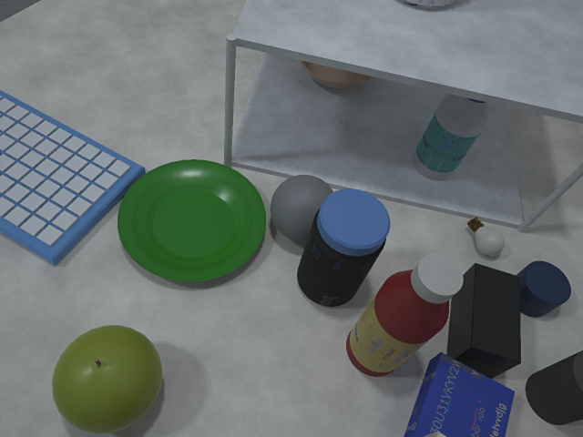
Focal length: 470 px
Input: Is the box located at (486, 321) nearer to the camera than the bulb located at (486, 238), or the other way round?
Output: That would be the box.
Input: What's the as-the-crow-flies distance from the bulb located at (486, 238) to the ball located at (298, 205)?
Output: I'd say 0.206 m.
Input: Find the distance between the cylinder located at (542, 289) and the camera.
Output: Depth: 0.444 m.
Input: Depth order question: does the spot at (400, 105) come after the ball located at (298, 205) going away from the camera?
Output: Yes.
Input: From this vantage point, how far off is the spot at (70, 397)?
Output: 0.314 m or so.
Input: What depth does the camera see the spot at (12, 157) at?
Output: It's roughly 0.469 m from the lens.
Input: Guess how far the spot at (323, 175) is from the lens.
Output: It's roughly 0.520 m from the lens.
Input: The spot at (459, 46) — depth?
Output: 0.417 m.
